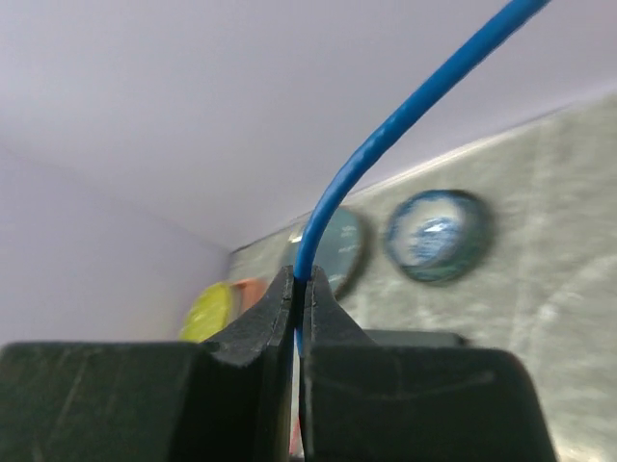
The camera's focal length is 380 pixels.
Which is nearer to the camera, would you say: the spot at pixel column 310, row 177 or the spot at pixel column 357, row 104? Answer in a sentence.
=> Checking the spot at pixel column 310, row 177 against the spot at pixel column 357, row 104, the one with less depth is the spot at pixel column 357, row 104.
Camera-wise, the spot at pixel column 483, row 215 or the spot at pixel column 379, row 273, which is closer? Answer in a sentence.
=> Between the spot at pixel column 483, row 215 and the spot at pixel column 379, row 273, the one that comes first in depth is the spot at pixel column 483, row 215.
Depth to the spot at pixel column 525, row 214, please. (in cm) Answer in a sentence.
=> The spot at pixel column 525, row 214 is at a depth of 47.2 cm.
How far does the camera sit from the spot at pixel column 499, row 344 in cm? Answer in a sentence.
=> The spot at pixel column 499, row 344 is at a depth of 42.1 cm.
Find the depth of the spot at pixel column 382, row 96. (in cm) Answer in a sentence.
=> The image puts the spot at pixel column 382, row 96 at a depth of 55.1 cm.
